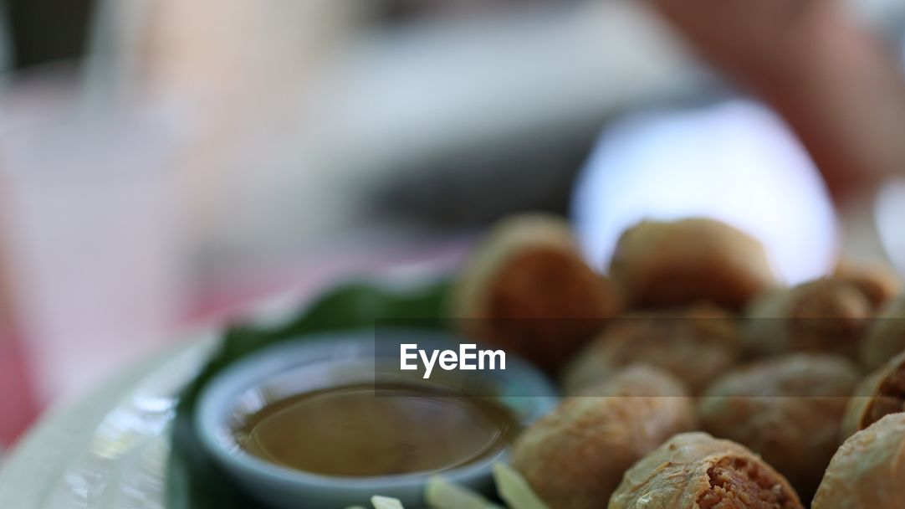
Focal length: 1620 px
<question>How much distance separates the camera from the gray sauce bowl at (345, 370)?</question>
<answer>Approximately 38.8 cm.</answer>
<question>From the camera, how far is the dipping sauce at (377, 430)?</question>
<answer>Approximately 35.8 cm.</answer>
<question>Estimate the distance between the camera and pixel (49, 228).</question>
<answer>Approximately 48.7 cm.</answer>
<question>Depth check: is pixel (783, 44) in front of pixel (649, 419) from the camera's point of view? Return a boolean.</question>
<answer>False</answer>
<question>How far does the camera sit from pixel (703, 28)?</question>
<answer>Approximately 56.7 cm.</answer>
